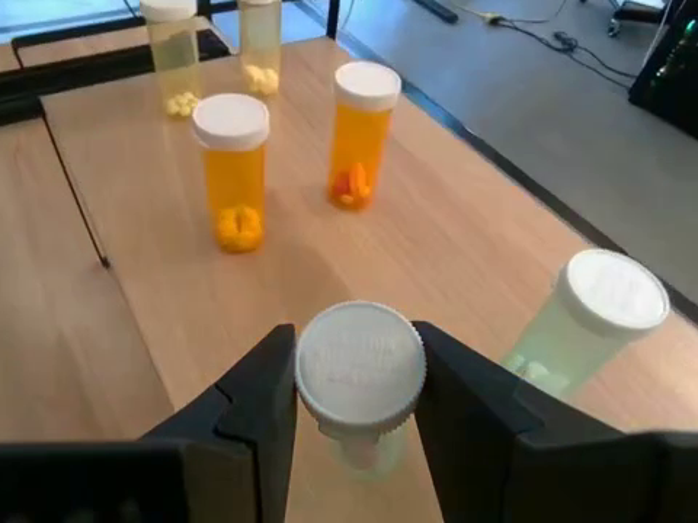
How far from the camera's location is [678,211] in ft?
6.182

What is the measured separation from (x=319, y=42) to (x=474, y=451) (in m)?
0.317

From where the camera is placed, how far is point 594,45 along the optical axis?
2.751m

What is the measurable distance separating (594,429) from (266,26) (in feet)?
0.816

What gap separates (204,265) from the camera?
19.2 cm

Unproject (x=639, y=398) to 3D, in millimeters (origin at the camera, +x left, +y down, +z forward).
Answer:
(-108, 52, 184)

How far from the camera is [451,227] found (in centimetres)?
22.8

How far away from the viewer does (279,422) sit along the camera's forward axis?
2.98 inches

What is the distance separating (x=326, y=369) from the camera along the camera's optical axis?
91 millimetres

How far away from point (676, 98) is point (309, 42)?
253.3cm

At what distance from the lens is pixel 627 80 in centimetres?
254.4

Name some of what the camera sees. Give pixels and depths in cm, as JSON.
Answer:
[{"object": "pale green bottle", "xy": [586, 327], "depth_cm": 12.6}, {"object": "shelf", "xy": [448, 231], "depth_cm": 22.6}]

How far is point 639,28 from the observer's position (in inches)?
115.34

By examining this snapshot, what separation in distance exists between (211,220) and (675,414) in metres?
0.193

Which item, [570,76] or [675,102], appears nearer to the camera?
[675,102]

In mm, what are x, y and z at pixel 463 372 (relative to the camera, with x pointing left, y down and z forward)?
(-19, 18, 80)

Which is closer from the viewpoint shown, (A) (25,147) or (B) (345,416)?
(B) (345,416)

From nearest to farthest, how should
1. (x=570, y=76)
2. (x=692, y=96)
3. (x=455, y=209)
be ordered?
(x=455, y=209)
(x=692, y=96)
(x=570, y=76)
